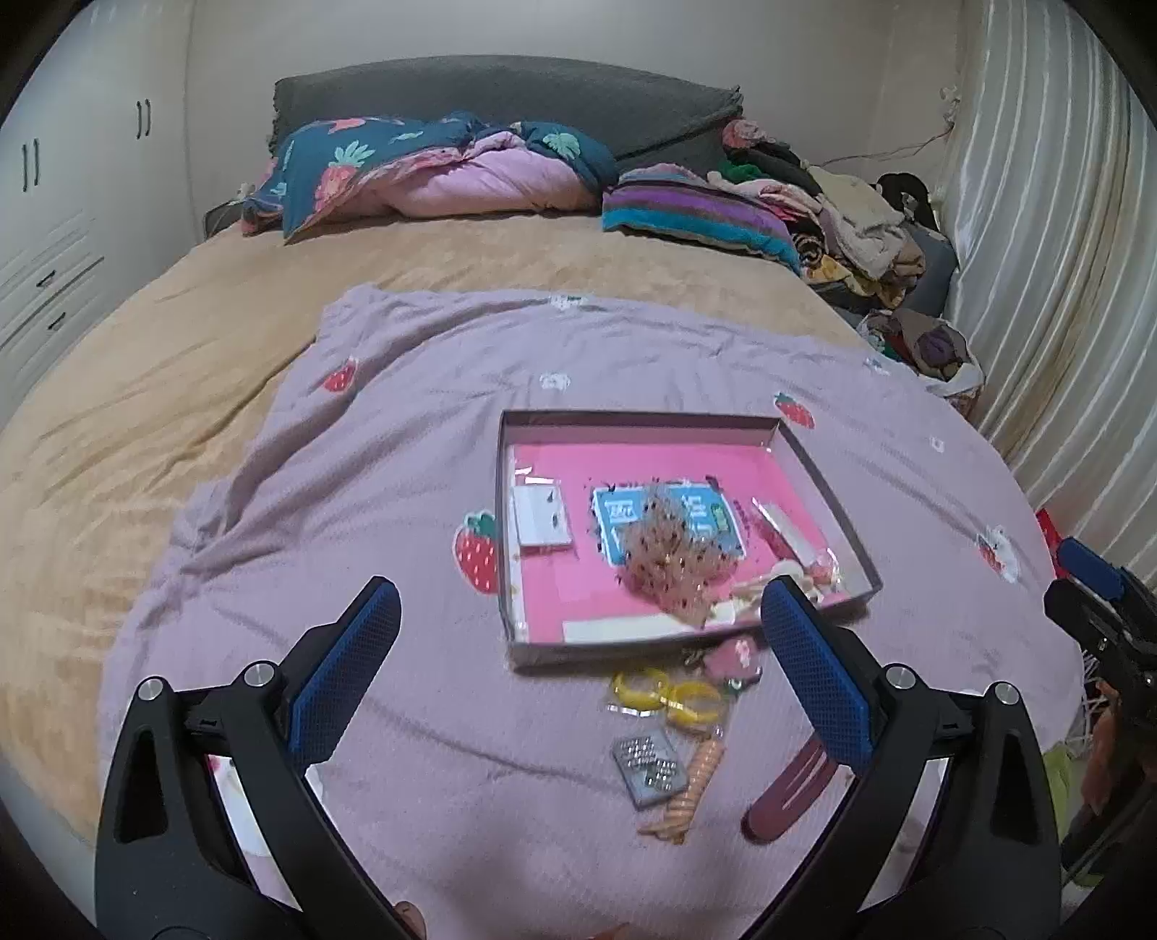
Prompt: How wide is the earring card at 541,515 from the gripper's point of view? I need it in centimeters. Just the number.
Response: 4.1

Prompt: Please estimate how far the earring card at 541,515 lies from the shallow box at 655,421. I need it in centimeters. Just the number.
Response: 16.1

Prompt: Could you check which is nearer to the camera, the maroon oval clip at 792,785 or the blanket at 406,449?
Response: maroon oval clip

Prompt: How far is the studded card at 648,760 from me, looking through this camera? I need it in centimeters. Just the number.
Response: 21.8

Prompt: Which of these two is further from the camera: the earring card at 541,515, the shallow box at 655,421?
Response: shallow box

